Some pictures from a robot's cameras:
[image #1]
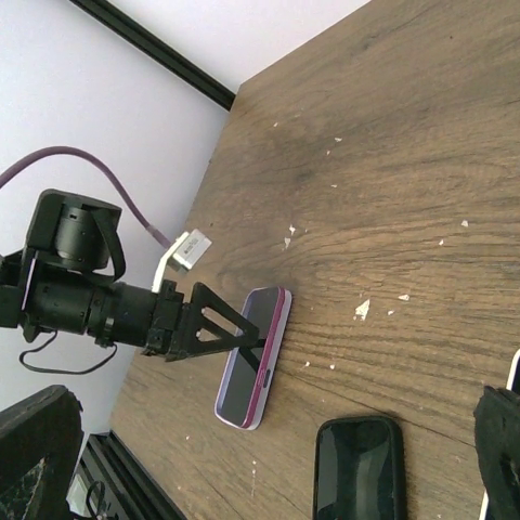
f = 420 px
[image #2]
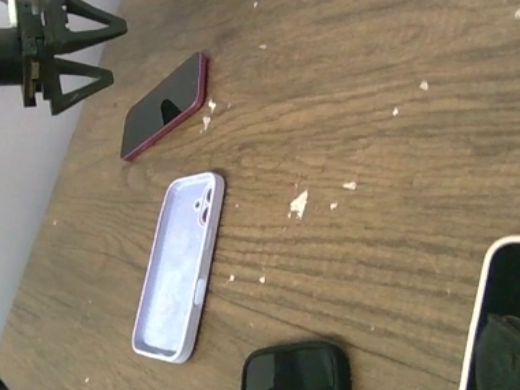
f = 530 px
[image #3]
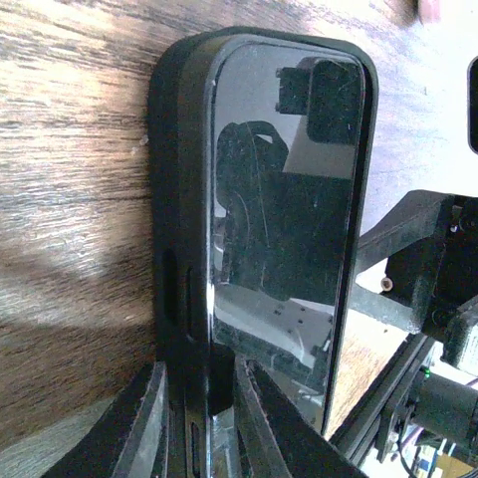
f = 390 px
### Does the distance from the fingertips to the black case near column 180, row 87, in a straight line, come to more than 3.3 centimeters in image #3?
yes

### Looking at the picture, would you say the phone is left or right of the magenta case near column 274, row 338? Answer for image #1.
right

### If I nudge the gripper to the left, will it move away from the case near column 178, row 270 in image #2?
no

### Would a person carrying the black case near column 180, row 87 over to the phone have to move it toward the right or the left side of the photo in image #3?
right

